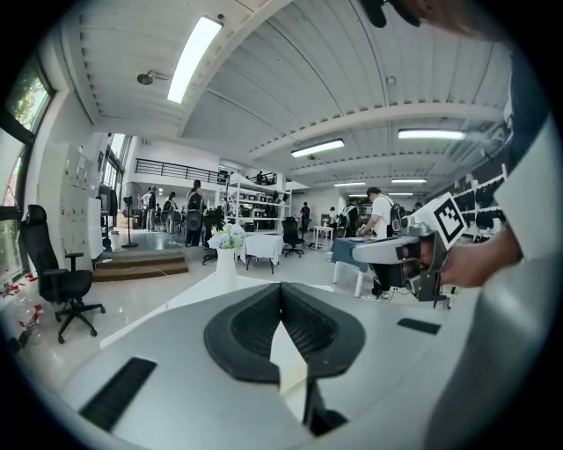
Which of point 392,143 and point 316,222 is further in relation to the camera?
point 316,222

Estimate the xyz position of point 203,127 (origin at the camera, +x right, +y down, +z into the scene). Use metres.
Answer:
(-1.557, -1.956, 2.180)

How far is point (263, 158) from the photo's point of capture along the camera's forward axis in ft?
12.903

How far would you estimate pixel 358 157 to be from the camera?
344.0cm

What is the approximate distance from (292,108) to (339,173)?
3616mm

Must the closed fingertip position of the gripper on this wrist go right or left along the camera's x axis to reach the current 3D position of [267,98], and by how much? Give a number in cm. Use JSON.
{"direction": "left", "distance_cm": 17.9}

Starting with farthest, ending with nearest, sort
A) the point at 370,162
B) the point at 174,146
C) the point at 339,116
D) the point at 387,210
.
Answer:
1. the point at 174,146
2. the point at 370,162
3. the point at 339,116
4. the point at 387,210

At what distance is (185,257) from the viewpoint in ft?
8.117

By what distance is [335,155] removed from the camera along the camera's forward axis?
346.4 cm

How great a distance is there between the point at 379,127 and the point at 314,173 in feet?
9.959

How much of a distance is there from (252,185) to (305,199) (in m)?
2.689

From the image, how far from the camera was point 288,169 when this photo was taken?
4.831 metres

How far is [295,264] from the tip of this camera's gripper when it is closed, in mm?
3100

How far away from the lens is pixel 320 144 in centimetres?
234.3

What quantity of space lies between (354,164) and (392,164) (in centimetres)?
136.7

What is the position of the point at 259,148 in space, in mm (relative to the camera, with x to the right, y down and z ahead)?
(-518, -1982, 3346)

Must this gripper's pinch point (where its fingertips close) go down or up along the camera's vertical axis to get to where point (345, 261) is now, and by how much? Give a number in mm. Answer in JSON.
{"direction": "down", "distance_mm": 567}

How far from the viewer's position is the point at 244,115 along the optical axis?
2004 mm

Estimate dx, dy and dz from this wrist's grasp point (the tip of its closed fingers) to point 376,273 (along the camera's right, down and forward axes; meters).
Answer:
(0.157, 0.036, 0.075)

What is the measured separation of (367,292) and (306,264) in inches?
61.10

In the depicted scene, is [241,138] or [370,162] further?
[370,162]

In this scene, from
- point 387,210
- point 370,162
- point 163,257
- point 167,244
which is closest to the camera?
point 387,210

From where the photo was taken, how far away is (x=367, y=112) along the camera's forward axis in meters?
1.582

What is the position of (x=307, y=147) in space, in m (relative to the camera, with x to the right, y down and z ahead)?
(0.608, -1.581, 2.576)

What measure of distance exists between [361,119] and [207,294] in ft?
9.603

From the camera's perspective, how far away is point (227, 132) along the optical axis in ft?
8.168

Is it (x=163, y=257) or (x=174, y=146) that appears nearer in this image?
(x=163, y=257)
